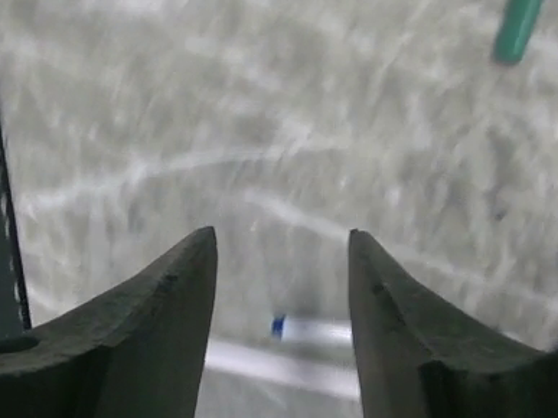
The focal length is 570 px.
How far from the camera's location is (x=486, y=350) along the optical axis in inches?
2.84

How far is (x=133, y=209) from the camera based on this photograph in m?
0.254

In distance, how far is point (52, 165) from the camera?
249mm

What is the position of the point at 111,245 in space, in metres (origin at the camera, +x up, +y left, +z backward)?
(-0.016, 0.075, -0.259)

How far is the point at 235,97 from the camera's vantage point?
23.7 centimetres

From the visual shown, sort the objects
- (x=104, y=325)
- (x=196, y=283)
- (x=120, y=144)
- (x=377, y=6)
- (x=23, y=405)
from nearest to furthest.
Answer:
(x=23, y=405) < (x=104, y=325) < (x=196, y=283) < (x=377, y=6) < (x=120, y=144)

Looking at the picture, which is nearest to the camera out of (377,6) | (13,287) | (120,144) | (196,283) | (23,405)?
(23,405)

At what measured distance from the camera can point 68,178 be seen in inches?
9.88

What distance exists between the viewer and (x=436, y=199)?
0.246 metres

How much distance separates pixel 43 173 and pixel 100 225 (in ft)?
0.108

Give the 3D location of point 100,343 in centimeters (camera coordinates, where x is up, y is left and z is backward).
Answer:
(-1.8, 2.4, -7.9)

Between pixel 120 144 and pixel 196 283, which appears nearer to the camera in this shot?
pixel 196 283

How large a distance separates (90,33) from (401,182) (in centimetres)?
14.5

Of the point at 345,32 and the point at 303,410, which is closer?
the point at 345,32

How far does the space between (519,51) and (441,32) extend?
32 millimetres

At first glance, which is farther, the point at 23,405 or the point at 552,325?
the point at 552,325

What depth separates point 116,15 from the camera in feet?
0.752

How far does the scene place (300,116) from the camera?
0.238m

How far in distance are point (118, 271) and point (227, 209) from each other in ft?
0.192

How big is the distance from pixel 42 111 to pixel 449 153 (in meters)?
0.175

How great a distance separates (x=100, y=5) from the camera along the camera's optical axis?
0.749ft

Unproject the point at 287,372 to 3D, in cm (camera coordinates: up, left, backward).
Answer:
(-7.8, -0.4, -27.5)

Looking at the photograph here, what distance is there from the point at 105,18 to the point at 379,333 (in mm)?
193
